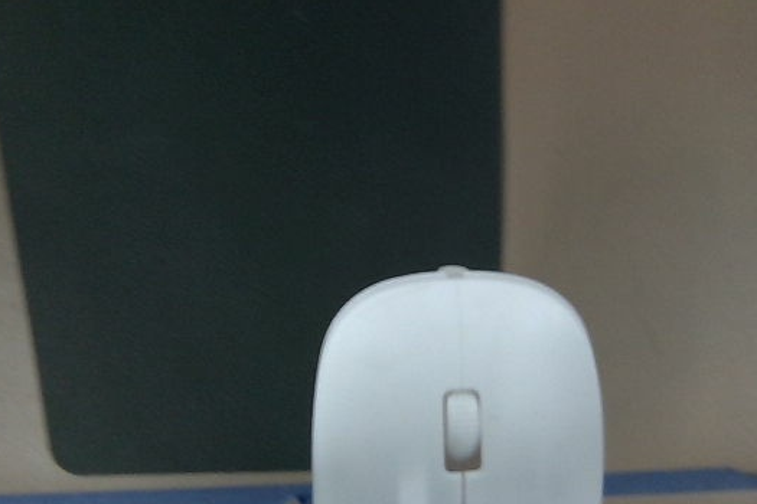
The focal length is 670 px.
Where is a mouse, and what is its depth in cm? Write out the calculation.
Position in the image: (459, 448)
Edges: (313, 460), (601, 460)
Size in the image = 601 - 313 = 288 px
Real size ≈ 5.7 cm
Distance = focal length · real size / size in the image = 670 · 5.7 / 288 = 13.3 cm
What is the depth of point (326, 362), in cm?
13.0
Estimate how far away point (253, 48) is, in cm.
20.7
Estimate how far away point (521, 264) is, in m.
0.229
